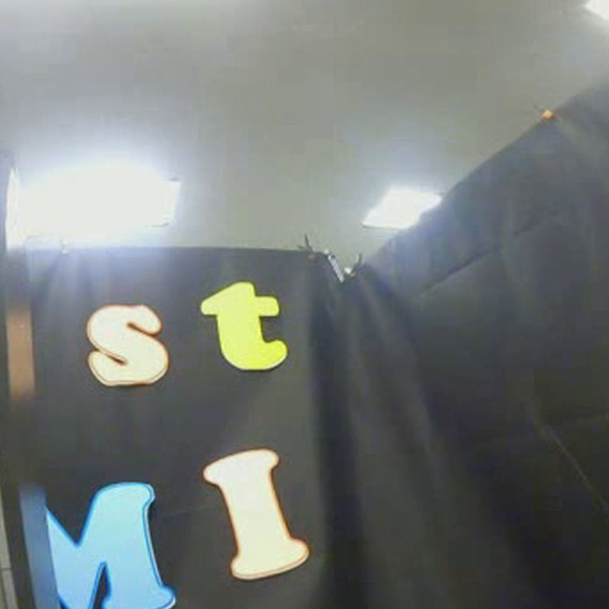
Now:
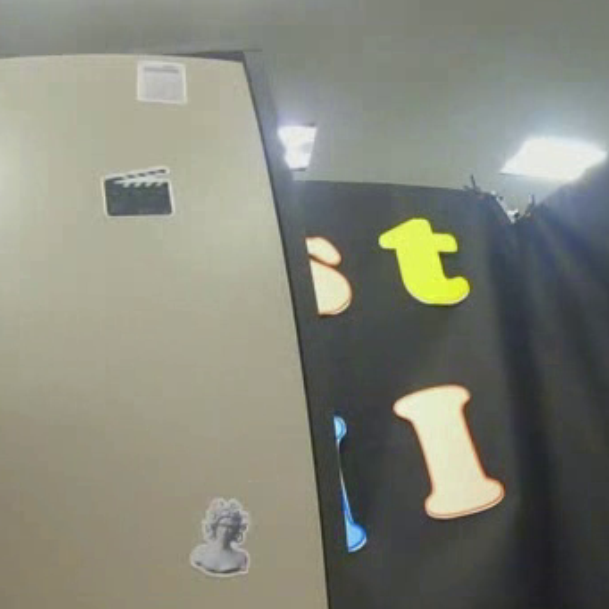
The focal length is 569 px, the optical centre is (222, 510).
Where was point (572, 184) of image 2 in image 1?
[395, 241]
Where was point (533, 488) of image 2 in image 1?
[342, 547]
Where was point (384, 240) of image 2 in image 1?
[206, 306]
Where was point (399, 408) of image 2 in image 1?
[208, 473]
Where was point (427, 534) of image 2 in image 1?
[232, 595]
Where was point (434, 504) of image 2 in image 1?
[240, 565]
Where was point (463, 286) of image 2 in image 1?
[281, 349]
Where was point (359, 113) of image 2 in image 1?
[224, 172]
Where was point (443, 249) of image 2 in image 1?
[264, 312]
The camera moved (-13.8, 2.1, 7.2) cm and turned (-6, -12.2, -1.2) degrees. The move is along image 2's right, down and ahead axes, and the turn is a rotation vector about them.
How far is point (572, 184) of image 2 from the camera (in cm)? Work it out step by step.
In image 1: (395, 241)
Lens distortion: too large to triangulate
Depth ≈ 87.3 cm
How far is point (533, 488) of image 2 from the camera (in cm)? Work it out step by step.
In image 1: (342, 547)
Lens distortion: too large to triangulate
Depth ≈ 104.0 cm
